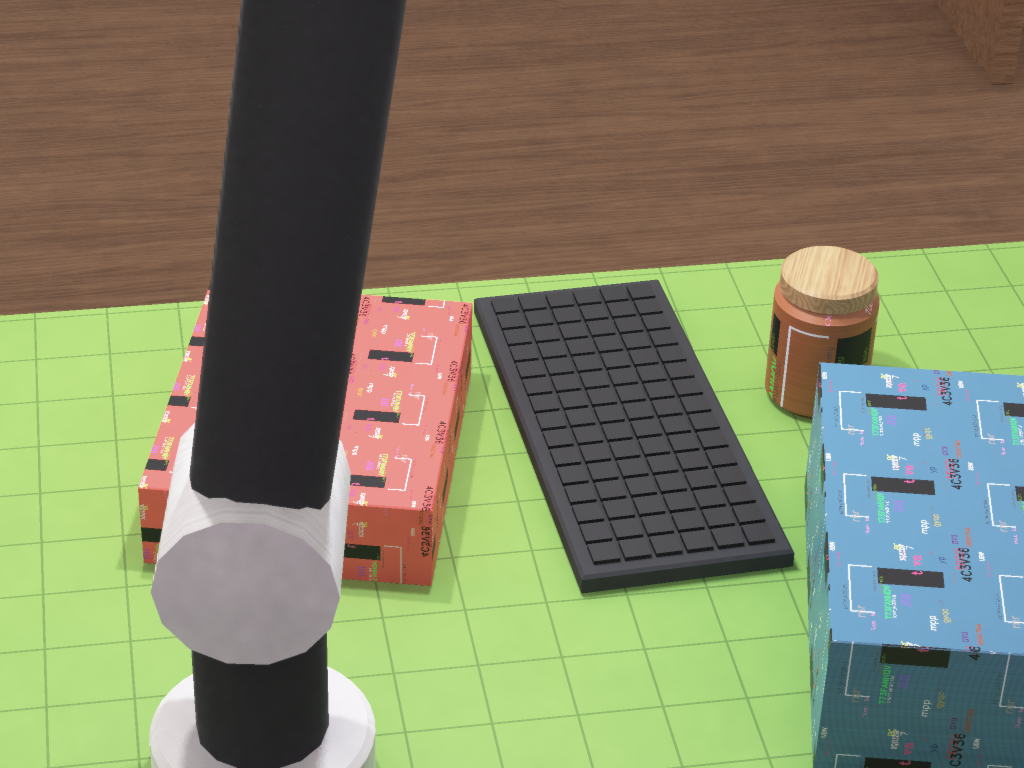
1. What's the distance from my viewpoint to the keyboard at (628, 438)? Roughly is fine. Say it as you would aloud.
five feet
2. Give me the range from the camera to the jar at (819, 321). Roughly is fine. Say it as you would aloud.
five feet
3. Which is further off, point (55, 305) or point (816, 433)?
point (55, 305)
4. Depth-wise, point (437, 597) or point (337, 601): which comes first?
point (337, 601)
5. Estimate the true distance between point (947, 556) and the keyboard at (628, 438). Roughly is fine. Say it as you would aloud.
one foot
